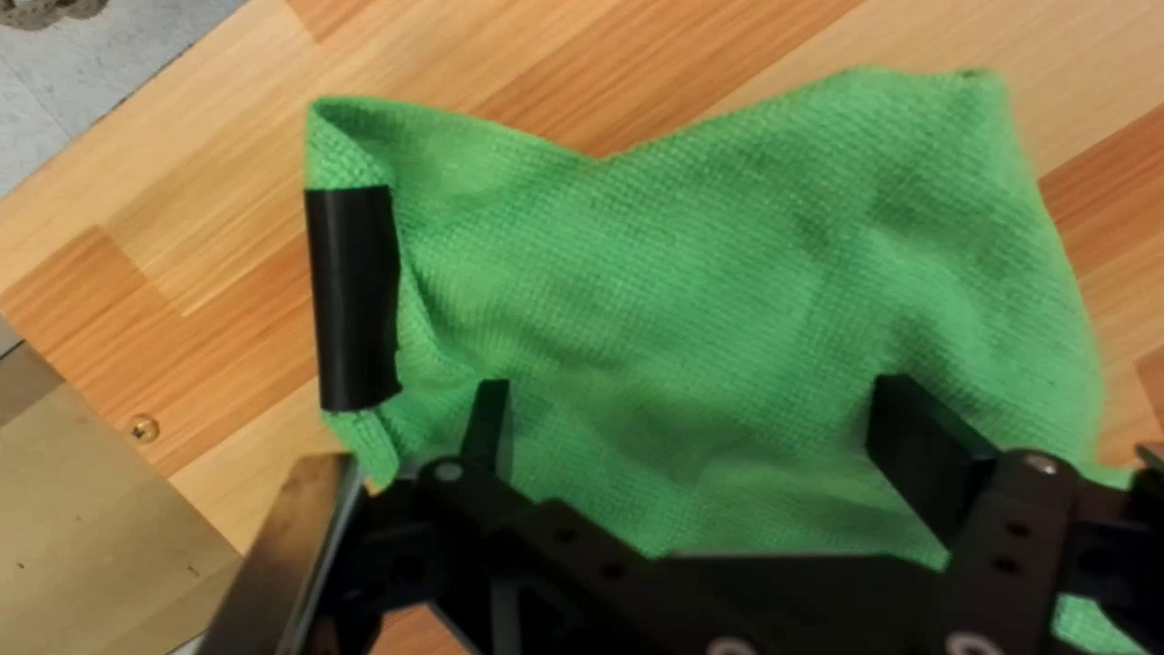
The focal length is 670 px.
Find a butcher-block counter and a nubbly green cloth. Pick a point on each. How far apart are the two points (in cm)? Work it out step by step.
Butcher-block counter: pixel (210, 192), depth ~ 16.4 cm
Nubbly green cloth: pixel (691, 274), depth ~ 15.0 cm
Gap in the image plane ~ 11.8 cm
Depth gap = 16.4 - 15.0 = 1.4 cm
Total distance = sqrt(gap in the image plane**2 + depth gap**2) = sqrt(11.8**2 + 1.4**2) = 11.9 cm
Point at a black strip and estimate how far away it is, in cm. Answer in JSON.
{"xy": [355, 300], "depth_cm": 14.8}
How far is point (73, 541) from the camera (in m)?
0.303
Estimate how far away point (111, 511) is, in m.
0.298
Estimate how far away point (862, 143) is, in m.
0.135
